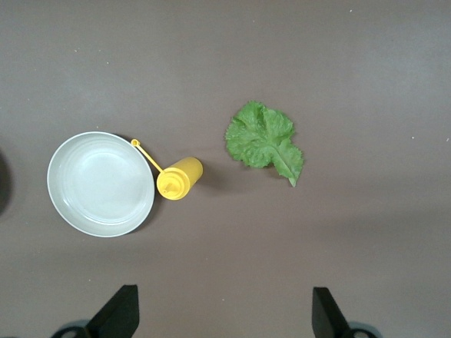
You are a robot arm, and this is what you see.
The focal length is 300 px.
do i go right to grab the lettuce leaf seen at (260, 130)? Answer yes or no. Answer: yes
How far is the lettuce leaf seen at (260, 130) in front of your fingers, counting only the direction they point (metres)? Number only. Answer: 0.384
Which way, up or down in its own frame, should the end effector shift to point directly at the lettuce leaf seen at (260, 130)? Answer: up
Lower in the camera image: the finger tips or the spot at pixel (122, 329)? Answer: the spot at pixel (122, 329)
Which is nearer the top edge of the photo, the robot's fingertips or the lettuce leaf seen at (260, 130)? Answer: the lettuce leaf seen at (260, 130)
